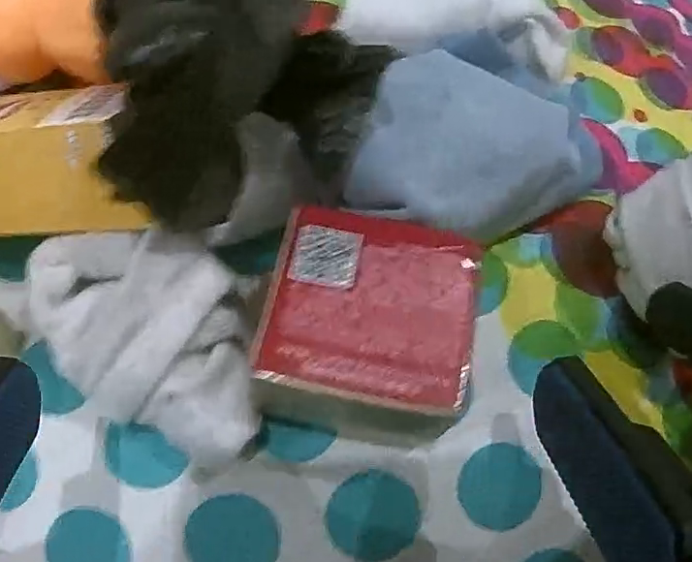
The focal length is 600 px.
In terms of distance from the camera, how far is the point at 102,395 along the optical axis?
0.14 m

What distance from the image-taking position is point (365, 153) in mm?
136

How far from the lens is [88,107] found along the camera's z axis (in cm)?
14.1

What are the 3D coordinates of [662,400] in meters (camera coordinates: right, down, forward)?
(0.100, 0.041, 0.169)

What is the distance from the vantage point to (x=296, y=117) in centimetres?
13.1

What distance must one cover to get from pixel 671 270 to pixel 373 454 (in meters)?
0.10

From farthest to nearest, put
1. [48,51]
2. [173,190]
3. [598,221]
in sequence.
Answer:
1. [598,221]
2. [48,51]
3. [173,190]

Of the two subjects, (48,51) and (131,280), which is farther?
(48,51)

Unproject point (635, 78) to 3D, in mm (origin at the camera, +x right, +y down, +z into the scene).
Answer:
(128, -82, 228)

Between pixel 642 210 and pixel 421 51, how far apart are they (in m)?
0.08

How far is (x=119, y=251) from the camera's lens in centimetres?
14.3

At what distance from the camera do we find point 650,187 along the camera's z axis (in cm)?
15.8

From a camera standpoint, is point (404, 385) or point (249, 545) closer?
point (404, 385)

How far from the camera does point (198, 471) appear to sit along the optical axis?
0.494ft

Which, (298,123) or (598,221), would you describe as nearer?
(298,123)

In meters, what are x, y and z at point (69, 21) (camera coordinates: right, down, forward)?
(-0.090, -0.083, 0.166)

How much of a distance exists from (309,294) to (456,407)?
3.9cm

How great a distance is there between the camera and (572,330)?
177mm

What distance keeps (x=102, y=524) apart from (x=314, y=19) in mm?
199

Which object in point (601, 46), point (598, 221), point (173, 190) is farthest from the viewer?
point (601, 46)

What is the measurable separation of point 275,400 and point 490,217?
0.07 metres

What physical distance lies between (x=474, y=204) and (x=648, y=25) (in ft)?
0.59

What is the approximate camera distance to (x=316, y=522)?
0.486 ft
